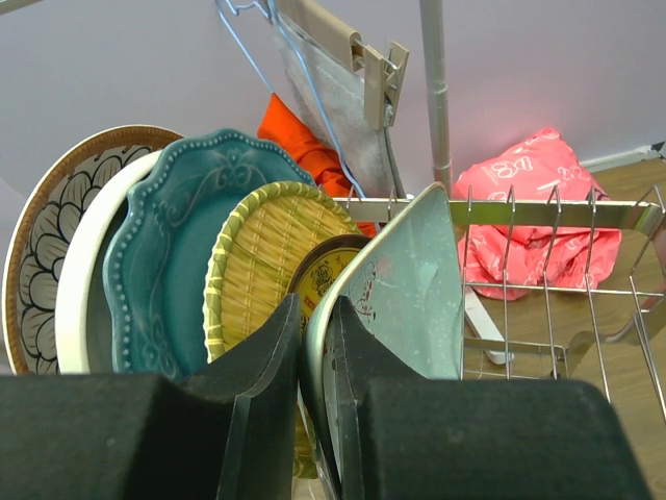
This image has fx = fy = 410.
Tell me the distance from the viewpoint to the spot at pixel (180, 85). 59.5cm
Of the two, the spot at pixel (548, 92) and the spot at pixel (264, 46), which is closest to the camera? the spot at pixel (264, 46)
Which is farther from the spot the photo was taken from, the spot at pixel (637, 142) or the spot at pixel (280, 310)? the spot at pixel (637, 142)
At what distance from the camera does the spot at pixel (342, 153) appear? 37.7cm
